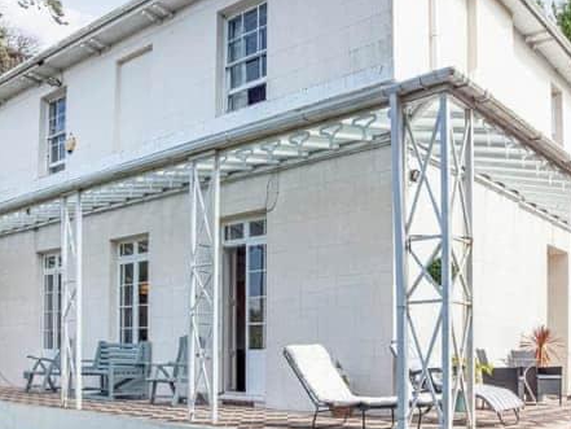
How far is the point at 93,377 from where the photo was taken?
14.8 metres

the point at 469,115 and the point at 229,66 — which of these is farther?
the point at 229,66

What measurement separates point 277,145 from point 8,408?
5.38 m

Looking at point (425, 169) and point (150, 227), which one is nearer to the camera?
point (425, 169)

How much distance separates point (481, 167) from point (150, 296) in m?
5.43

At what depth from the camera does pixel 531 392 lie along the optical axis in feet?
37.7

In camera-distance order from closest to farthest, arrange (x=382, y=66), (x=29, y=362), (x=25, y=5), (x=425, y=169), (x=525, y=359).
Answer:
(x=425, y=169) → (x=382, y=66) → (x=525, y=359) → (x=29, y=362) → (x=25, y=5)

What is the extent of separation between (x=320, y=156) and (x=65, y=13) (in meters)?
24.6

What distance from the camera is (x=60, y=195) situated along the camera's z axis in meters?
11.6

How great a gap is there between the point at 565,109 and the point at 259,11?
22.9 ft

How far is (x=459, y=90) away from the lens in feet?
23.3

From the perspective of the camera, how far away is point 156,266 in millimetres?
13527

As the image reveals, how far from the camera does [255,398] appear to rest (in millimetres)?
11558

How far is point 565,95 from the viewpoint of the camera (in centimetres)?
1598

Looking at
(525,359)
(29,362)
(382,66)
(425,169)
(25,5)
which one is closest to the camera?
(425,169)

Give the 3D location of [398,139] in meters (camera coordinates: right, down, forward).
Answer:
(0.97, -0.65, 7.32)

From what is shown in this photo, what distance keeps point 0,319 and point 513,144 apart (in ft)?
40.8

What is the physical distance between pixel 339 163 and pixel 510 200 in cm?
378

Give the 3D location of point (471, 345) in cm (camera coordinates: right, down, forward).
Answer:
(159, 110, 733)

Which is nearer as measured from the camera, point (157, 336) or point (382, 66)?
point (382, 66)

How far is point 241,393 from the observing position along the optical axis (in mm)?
11996

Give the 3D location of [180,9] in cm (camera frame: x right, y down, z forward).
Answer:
(-164, -320, 1331)

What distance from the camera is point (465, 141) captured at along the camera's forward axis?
297 inches
